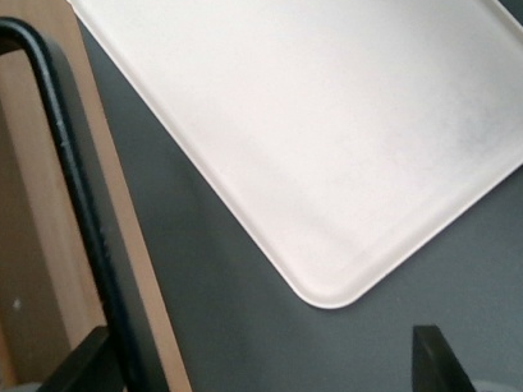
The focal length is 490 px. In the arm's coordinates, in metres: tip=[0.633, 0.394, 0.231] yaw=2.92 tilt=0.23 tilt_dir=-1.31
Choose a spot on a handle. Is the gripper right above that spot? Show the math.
Handle: at (70, 165)
Where the gripper would land: (317, 253)
Error right in the image ≈ -0.051 m
Error up in the image ≈ 0.053 m
Image right, in the arm's axes = (cos(yaw), sin(yaw)) = (cos(2.92), sin(2.92)) = (-0.976, 0.220)
Image up, in the arm's axes = (-sin(yaw), cos(yaw)) = (-0.220, -0.976)
Move = error right · image right + error up · image up = -0.051 · (-0.976, 0.220) + 0.053 · (-0.220, -0.976) = (0.038, -0.063) m
Goal = tip + move = (0.633, 0.394) + (0.038, -0.063) = (0.671, 0.331) m
Distance to move = √(0.038² + (-0.063)²) = 0.074 m
Lined up (within 0.02 m)? 0.074 ≥ 0.02, so no
